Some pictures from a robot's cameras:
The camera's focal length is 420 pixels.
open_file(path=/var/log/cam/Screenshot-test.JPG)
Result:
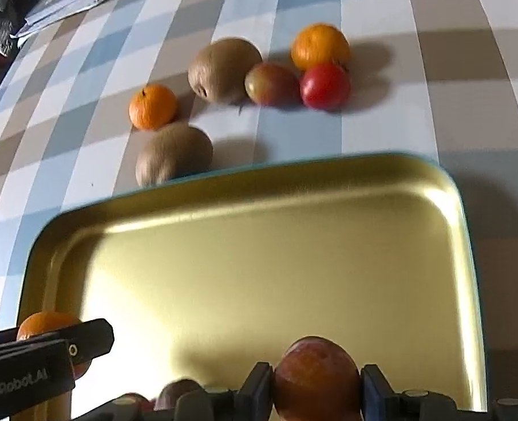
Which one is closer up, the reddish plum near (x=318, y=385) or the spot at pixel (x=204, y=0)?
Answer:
the reddish plum near (x=318, y=385)
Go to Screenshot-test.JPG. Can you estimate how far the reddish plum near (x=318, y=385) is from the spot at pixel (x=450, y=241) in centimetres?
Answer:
14.9 centimetres
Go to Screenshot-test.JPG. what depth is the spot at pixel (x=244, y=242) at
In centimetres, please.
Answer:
28.0 centimetres
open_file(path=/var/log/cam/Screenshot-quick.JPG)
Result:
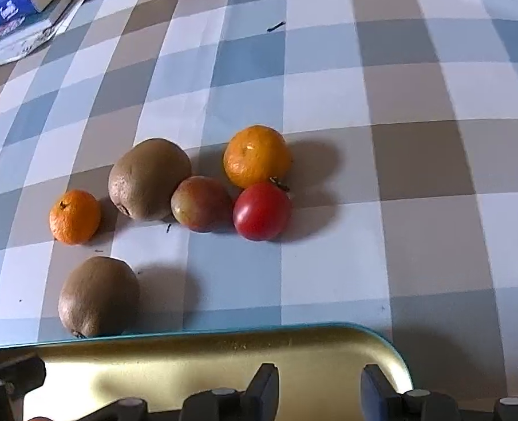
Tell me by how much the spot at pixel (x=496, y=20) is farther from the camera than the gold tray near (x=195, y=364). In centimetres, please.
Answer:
8.8 centimetres
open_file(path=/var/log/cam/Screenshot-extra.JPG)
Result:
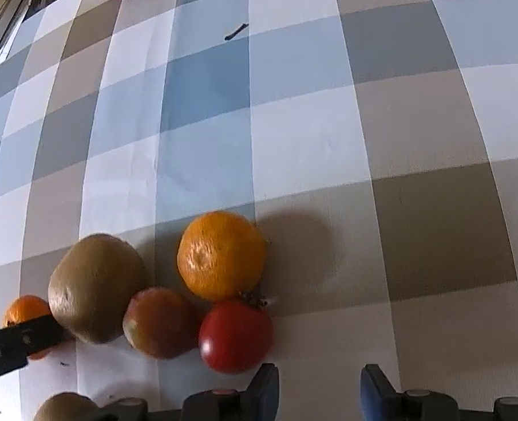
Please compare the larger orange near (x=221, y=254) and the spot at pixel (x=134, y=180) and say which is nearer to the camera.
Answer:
the larger orange near (x=221, y=254)
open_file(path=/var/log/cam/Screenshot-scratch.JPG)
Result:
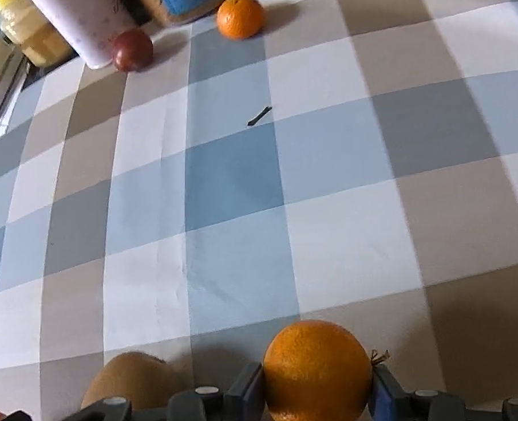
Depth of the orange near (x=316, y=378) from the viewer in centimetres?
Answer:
11.7 centimetres
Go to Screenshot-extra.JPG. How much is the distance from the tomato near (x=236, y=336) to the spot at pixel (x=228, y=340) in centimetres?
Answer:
0.5 centimetres
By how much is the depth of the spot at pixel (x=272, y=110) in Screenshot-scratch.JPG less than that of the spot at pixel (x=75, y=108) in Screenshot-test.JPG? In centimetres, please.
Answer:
16.2 centimetres
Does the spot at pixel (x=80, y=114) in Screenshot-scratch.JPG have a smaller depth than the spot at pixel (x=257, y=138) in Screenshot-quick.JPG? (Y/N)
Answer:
N
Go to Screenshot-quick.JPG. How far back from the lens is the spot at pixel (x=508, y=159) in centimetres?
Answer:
26.1 centimetres
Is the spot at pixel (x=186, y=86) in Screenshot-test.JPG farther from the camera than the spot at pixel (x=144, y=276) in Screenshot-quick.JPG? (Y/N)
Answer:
Y
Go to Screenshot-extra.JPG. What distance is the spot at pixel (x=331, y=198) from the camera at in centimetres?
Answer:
22.4 centimetres
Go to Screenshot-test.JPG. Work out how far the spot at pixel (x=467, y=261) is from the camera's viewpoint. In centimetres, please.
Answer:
20.7 centimetres
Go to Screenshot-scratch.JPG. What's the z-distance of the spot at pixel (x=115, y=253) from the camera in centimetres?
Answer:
27.9 centimetres
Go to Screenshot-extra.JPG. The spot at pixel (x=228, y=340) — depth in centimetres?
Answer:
18.5 centimetres
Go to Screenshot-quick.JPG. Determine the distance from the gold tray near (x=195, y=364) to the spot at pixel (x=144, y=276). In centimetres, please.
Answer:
7.8 centimetres
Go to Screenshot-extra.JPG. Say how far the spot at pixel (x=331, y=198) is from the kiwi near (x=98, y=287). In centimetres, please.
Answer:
13.1 centimetres
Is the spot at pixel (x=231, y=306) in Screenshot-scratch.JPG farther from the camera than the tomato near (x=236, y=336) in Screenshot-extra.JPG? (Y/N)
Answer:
Y
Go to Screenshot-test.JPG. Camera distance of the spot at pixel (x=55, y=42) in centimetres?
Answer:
58.5 centimetres
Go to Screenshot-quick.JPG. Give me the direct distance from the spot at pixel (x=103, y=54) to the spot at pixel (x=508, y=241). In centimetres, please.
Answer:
44.6 centimetres
